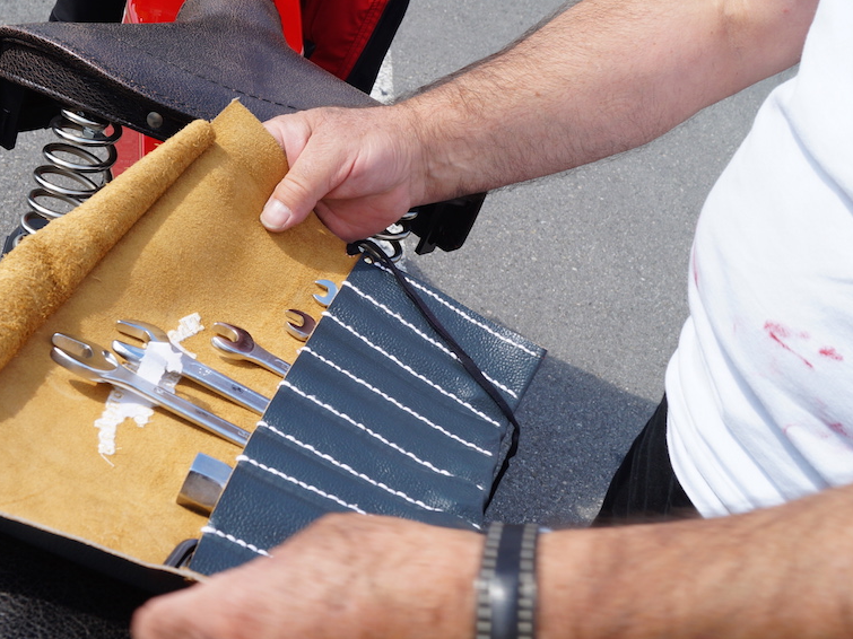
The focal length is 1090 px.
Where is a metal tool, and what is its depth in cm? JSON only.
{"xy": [138, 385], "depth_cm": 51.9}
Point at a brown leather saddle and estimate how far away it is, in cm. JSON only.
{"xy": [174, 81], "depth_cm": 59.8}
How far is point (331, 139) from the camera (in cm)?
62.0
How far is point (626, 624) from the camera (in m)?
0.38
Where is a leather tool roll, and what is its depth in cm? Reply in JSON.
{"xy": [199, 272], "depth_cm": 58.3}
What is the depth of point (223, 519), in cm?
48.8
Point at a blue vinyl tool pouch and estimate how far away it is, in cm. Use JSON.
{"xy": [376, 420], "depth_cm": 58.7}
